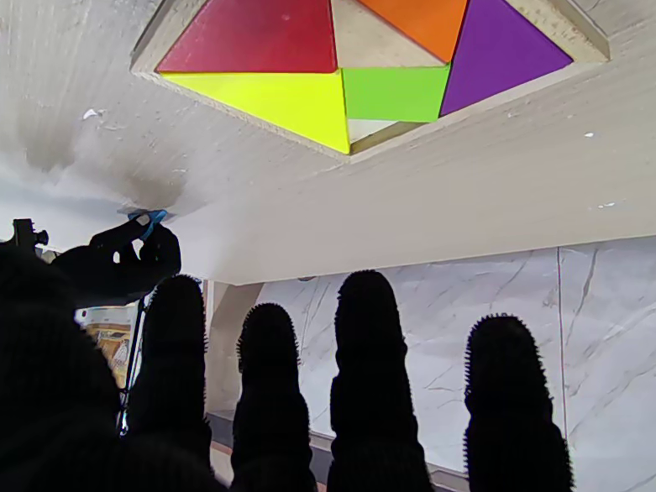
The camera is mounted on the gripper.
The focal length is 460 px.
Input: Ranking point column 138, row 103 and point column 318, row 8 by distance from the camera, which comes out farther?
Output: Point column 138, row 103
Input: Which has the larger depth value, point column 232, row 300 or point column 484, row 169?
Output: Point column 232, row 300
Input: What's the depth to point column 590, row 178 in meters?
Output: 0.349m
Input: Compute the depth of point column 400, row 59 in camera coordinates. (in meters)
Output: 0.211m
